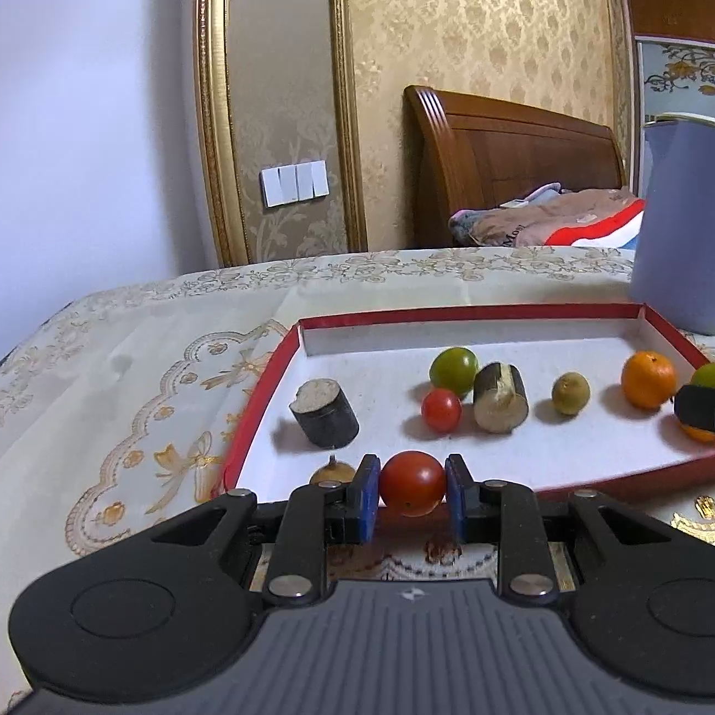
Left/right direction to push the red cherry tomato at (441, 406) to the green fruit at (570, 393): right.
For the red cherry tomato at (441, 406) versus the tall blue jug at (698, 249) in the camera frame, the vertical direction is down.
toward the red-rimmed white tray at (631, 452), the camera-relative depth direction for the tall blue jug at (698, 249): closer
